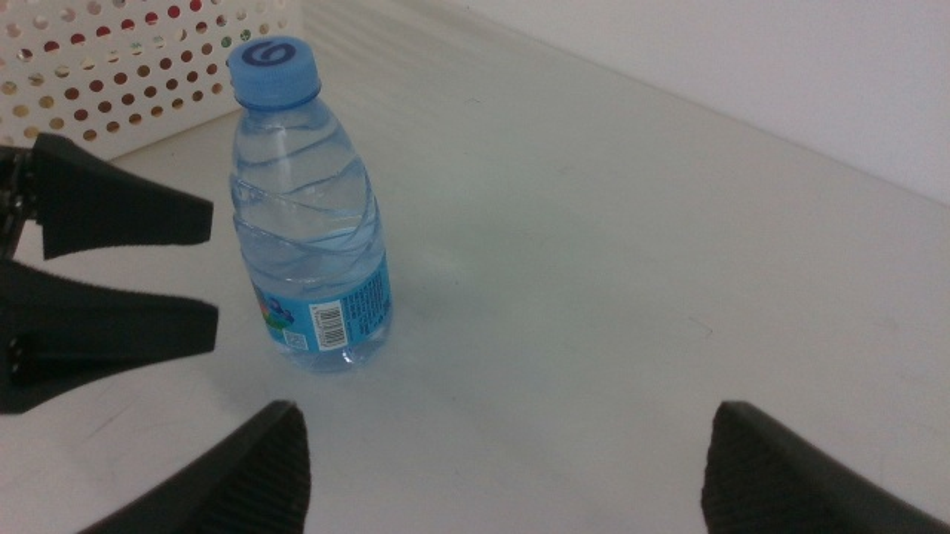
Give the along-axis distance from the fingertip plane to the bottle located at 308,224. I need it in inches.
Close to 6.7 inches.
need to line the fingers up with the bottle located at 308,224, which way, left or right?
Left, judging by the image.
